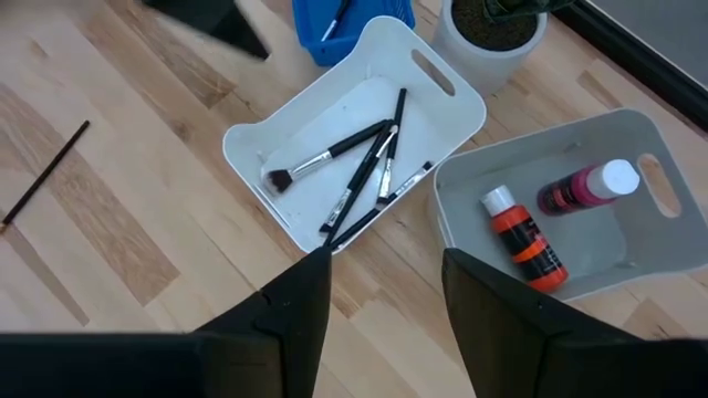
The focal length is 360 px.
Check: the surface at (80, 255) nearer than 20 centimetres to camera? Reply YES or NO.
NO
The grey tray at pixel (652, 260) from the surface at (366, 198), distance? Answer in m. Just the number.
0.262
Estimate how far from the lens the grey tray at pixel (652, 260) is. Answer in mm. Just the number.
316
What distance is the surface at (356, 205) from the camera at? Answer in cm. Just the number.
36.0
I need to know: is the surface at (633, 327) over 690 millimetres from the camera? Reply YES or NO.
NO
